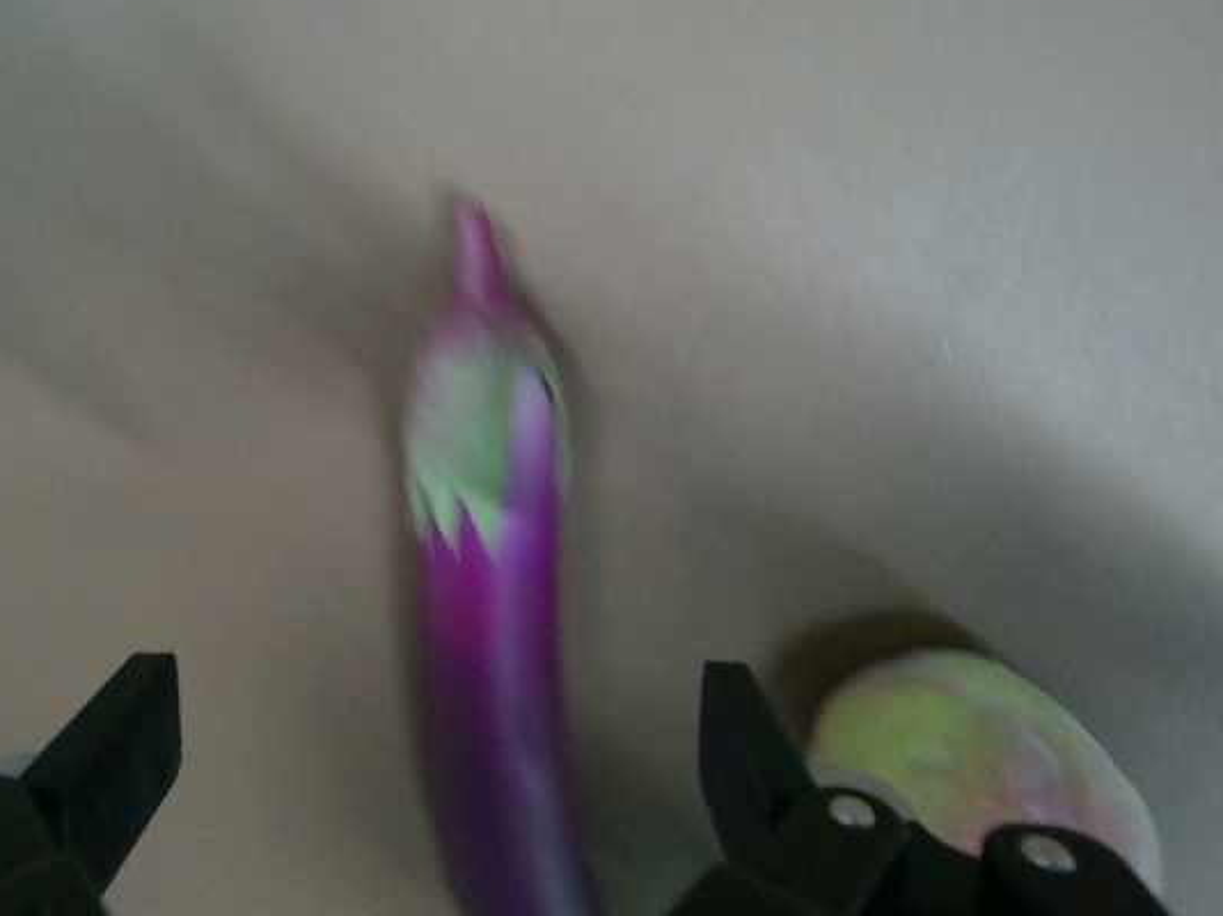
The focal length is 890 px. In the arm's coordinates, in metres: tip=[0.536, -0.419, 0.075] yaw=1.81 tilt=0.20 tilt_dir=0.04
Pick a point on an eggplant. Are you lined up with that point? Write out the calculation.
Eggplant: at (498, 598)
Going straight down, the gripper lands at: (461, 583)
Gap right in the picture ≈ 0.008 m
Gap up in the picture ≈ -0.004 m
Picture right, in the arm's axes = (cos(yaw), sin(yaw)) = (cos(1.81), sin(1.81)) = (-0.237, 0.972)
Picture up, in the arm's axes = (-sin(yaw), cos(yaw)) = (-0.972, -0.237)
Move = gap right × picture right + gap up × picture up = 0.008 × (-0.237, 0.972) + (-0.004) × (-0.972, -0.237) = (0.002, 0.009) m
New position = tip + move = (0.536, -0.419) + (0.002, 0.009) = (0.538, -0.410) m
Length of the move = √(0.002² + 0.009²) = 0.009 m
Lined up (within 0.02 m)? 0.009 < 0.02, so yes
